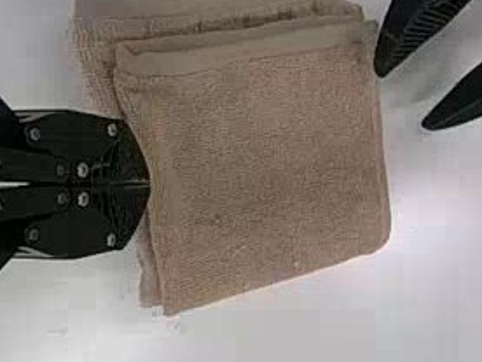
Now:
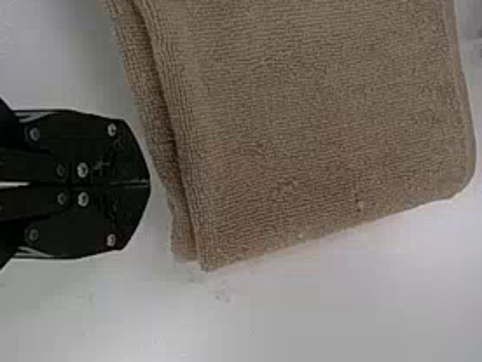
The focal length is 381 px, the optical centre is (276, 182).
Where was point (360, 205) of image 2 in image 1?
[296, 264]
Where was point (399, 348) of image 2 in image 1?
out of view
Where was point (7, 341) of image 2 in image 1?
out of view
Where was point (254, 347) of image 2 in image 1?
out of view
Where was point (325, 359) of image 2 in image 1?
out of view
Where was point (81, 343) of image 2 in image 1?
out of view
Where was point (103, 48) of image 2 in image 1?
hidden
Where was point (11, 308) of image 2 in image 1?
out of view
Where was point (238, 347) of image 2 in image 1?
out of view
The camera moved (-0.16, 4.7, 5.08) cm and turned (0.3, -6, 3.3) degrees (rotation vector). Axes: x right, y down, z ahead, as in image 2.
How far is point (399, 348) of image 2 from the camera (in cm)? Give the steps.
Match in image 1: out of view, so can't triangulate
Estimated depth ≈ 32.2 cm
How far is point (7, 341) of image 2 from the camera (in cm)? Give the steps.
Match in image 1: out of view, so can't triangulate
Estimated depth ≈ 22.9 cm
